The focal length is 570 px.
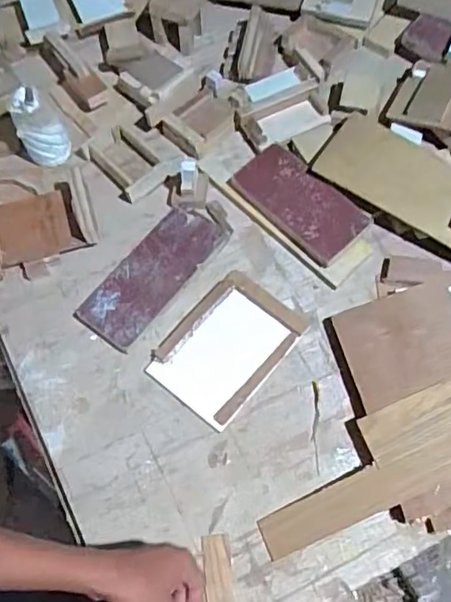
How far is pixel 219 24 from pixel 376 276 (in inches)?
20.38

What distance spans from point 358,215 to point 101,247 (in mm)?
369

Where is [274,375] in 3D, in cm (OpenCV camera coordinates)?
(6.5, 9.8, 73.4)

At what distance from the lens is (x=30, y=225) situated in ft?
2.752

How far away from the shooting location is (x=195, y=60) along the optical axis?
0.975 m

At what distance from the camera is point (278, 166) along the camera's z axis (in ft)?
2.743

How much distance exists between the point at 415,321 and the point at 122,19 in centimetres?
71.7

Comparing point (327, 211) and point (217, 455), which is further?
point (327, 211)

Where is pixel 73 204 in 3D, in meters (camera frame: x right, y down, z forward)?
(-0.217, -0.135, 0.831)

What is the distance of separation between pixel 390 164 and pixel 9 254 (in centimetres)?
56.6

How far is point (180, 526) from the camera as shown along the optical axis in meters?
0.662

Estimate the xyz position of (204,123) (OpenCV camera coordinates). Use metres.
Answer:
(-0.031, -0.266, 0.887)

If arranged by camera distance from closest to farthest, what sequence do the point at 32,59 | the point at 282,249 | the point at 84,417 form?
the point at 84,417 → the point at 282,249 → the point at 32,59

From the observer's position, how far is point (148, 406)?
2.393 ft

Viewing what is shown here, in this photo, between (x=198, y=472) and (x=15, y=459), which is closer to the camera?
(x=198, y=472)

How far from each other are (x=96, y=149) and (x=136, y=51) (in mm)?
172

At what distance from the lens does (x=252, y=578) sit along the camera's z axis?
0.631 meters

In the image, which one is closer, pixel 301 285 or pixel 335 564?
pixel 335 564

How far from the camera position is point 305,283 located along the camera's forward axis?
0.786 metres

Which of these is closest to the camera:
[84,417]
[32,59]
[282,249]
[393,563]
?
[393,563]

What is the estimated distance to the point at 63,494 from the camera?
69.3cm

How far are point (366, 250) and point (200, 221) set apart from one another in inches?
9.46

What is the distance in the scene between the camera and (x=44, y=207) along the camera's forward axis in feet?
2.749
